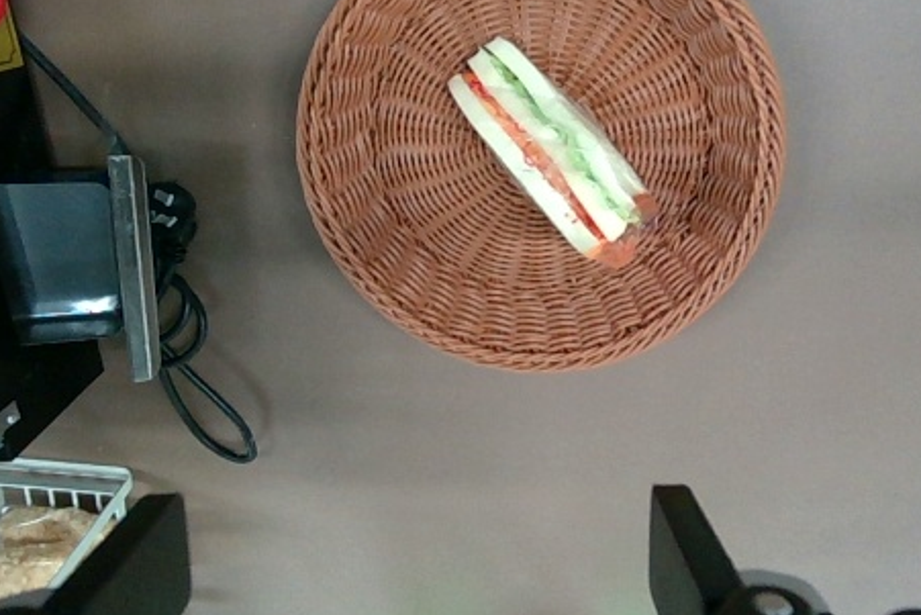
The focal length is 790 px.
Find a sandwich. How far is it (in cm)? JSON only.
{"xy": [562, 158], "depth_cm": 42.9}
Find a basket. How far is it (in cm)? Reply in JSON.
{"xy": [615, 5], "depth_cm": 48.0}
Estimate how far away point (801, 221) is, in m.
0.543
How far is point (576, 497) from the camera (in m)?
0.634
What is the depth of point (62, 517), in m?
0.614
